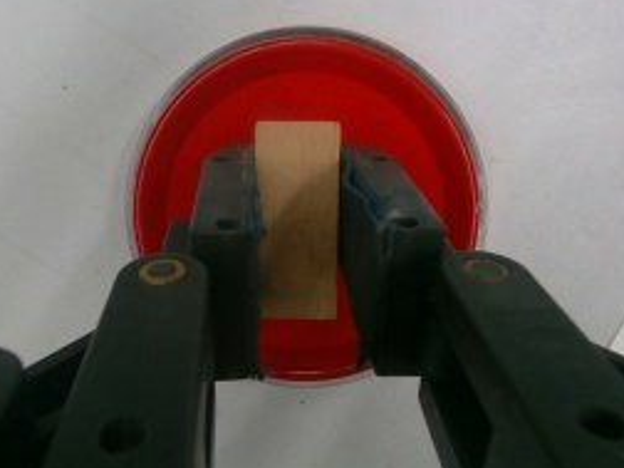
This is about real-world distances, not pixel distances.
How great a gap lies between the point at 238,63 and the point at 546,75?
0.237 ft

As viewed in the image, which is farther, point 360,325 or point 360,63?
point 360,63

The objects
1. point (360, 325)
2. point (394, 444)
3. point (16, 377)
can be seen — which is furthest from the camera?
point (394, 444)

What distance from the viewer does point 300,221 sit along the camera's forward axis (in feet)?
0.339

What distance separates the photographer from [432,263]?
0.272 feet

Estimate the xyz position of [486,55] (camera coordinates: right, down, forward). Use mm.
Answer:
(41, -42, 129)

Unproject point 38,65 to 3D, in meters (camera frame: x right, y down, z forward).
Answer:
(-0.068, -0.042, 0.128)

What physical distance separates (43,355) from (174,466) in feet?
0.358

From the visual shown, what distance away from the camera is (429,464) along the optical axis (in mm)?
143

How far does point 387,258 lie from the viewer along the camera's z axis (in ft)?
0.269

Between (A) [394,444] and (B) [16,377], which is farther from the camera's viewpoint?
(A) [394,444]

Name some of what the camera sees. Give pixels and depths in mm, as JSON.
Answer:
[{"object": "small upright wooden block", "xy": [298, 226], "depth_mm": 104}]

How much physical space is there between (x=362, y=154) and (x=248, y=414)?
7.7cm

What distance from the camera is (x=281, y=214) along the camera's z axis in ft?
0.338

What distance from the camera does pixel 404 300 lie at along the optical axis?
8.5 centimetres

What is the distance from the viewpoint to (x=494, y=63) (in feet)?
0.424

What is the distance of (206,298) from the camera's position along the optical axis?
71 millimetres

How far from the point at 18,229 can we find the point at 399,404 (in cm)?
10.9
